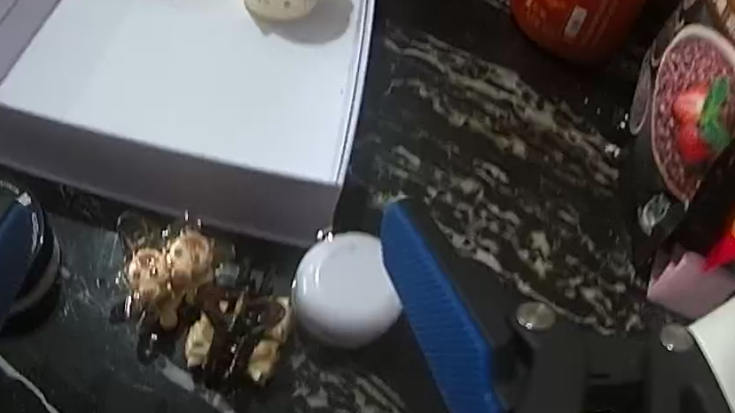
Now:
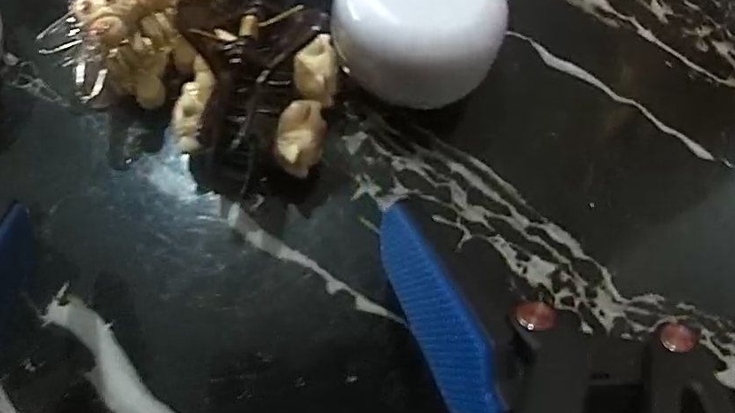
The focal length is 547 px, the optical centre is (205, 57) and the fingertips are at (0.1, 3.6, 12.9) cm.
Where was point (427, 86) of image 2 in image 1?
[346, 341]
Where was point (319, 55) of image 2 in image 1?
[281, 323]
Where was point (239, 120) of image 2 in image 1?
[227, 356]
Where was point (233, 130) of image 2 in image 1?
[225, 367]
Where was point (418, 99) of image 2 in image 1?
[340, 344]
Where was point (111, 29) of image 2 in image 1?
[152, 292]
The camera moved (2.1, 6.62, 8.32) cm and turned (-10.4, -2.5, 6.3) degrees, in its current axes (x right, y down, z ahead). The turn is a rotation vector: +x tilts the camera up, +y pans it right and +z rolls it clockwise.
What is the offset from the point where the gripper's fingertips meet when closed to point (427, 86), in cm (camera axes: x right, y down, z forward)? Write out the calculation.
Same point in image 1: (346, 341)
Lens distortion: too large to triangulate
Depth ≈ 13.4 cm
Right of the camera ≈ 5.8 cm
Down from the camera ≈ 0.8 cm
From the fingertips = (right, down, depth) - fingertips = (5.8, 0.8, 13.4) - (0.1, 3.6, 12.9) = (5.7, -2.8, 0.5) cm
Would the fingertips close on that exact spot? no
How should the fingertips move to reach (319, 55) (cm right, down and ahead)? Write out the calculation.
Same point in image 1: (281, 323)
Lens distortion: too large to triangulate
Depth ≈ 14.2 cm
Right of the camera = (x - centre x) * depth / focal length = (319 - 205) * 14.2 / 547 = 3.0 cm
Down from the camera = (y - centre y) * depth / focal length = (55 - 57) * 14.2 / 547 = -0.1 cm
From the fingertips = (right, down, depth) - fingertips = (3.0, -0.1, 14.2) - (0.1, 3.6, 12.9) = (2.9, -3.7, 1.3) cm
Would the fingertips close on that exact spot? no
